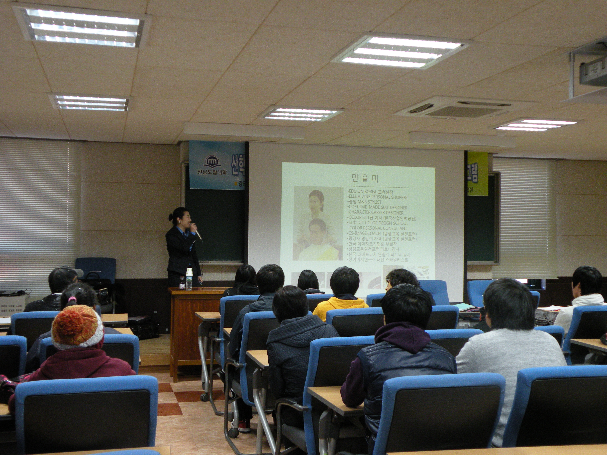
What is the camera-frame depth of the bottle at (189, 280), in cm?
738.2
